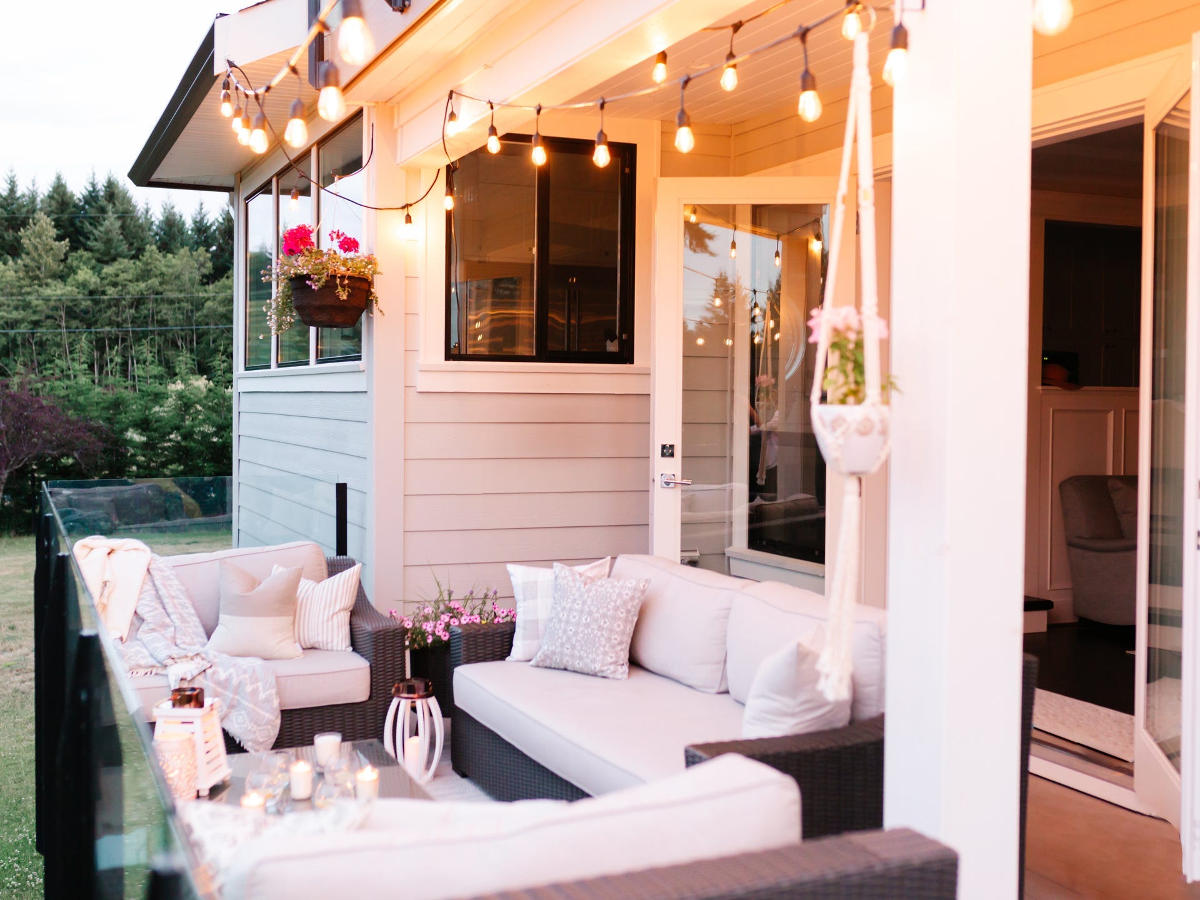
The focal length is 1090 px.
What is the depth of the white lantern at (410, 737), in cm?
394.1
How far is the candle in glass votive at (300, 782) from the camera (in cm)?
281.4
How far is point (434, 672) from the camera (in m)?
4.391
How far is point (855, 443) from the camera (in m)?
1.936
